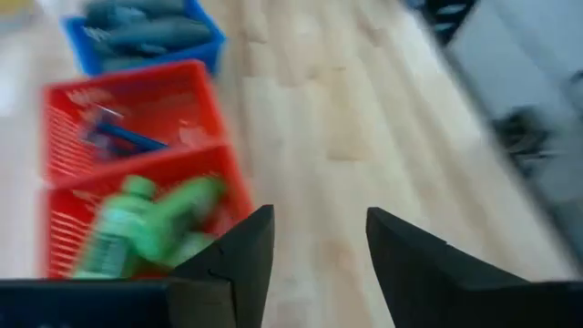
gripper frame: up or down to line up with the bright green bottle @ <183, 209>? down
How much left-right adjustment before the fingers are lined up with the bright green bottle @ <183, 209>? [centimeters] 10.8 cm to the left
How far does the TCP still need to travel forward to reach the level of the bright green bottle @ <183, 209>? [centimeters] 13.5 cm
